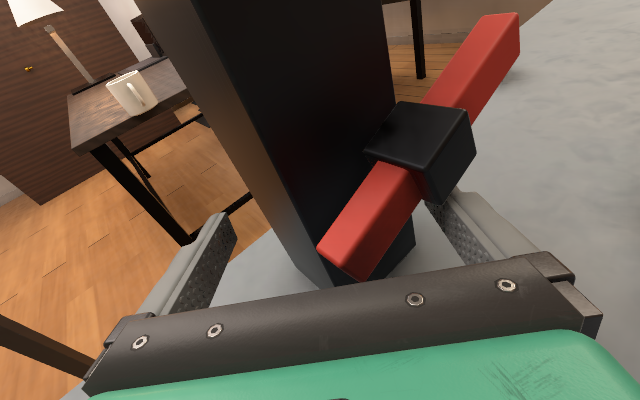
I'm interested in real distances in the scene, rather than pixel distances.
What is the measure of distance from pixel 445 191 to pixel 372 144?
0.04 m

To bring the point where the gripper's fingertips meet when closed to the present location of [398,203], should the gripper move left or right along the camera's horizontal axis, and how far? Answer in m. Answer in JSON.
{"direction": "right", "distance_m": 0.028}

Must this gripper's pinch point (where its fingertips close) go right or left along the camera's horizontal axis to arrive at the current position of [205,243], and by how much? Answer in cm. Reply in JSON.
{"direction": "left", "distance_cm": 5.8}

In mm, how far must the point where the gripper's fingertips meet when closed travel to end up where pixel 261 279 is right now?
128

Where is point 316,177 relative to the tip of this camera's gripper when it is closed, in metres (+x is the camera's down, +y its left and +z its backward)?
(-0.015, 0.004, 0.026)

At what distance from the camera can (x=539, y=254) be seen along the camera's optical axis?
8.6cm

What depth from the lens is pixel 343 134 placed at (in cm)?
14.0

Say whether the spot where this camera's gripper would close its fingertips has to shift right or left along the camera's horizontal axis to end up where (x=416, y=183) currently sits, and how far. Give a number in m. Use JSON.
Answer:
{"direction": "right", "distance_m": 0.036}

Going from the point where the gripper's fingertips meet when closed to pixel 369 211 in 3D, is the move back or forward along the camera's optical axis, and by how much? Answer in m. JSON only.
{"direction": "back", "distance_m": 0.056}

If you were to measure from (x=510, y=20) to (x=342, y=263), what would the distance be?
0.400 ft

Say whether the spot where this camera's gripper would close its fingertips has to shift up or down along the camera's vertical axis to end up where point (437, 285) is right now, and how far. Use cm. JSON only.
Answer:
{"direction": "down", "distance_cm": 1.7}

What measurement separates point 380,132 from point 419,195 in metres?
0.03

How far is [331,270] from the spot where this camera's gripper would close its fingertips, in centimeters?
3.9

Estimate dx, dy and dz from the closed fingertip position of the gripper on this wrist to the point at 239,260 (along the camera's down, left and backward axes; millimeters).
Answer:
(56, 82, -120)

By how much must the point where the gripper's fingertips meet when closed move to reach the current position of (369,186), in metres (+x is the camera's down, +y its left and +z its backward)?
(-0.010, -0.017, 0.050)

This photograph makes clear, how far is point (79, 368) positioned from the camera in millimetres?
920

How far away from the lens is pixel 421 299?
0.07 m

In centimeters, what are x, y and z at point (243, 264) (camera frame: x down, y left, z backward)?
(6.3, 7.4, -27.9)

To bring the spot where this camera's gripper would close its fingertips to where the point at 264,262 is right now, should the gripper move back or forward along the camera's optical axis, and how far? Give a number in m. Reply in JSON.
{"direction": "forward", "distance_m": 0.108}

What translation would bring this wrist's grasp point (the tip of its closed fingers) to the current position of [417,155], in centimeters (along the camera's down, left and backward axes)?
(-2.1, -3.3, 5.8)
